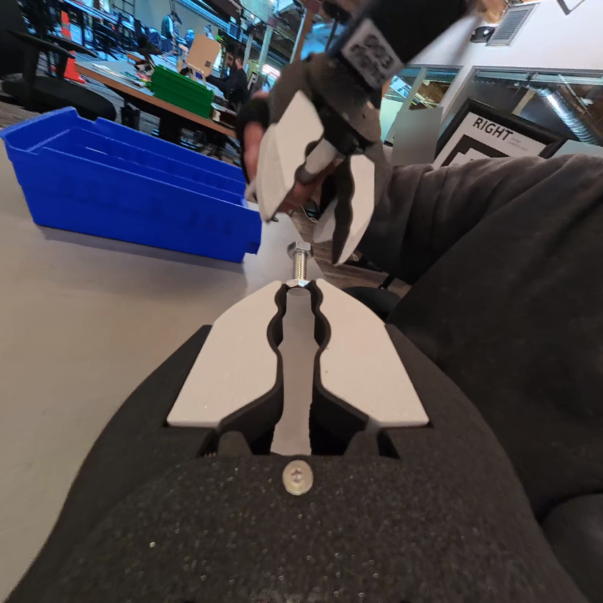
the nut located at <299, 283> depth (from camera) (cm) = 14
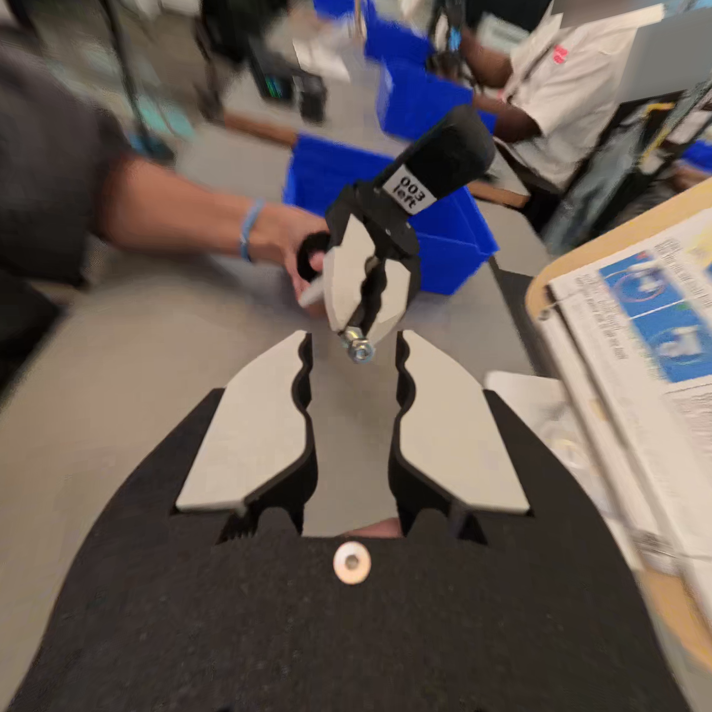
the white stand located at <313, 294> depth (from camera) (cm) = 21
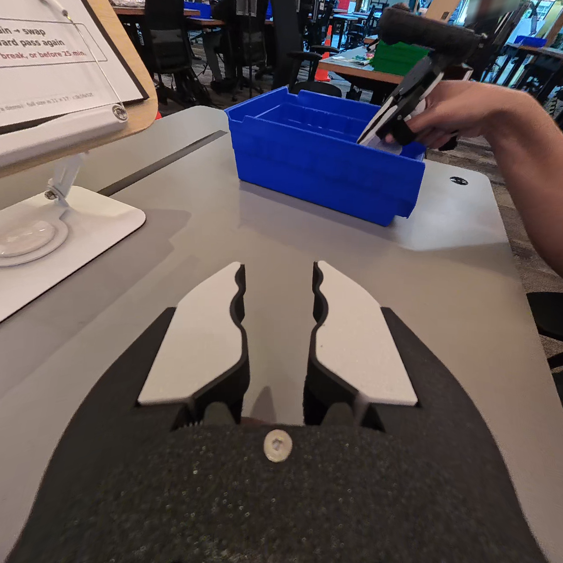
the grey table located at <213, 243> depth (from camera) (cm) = 31
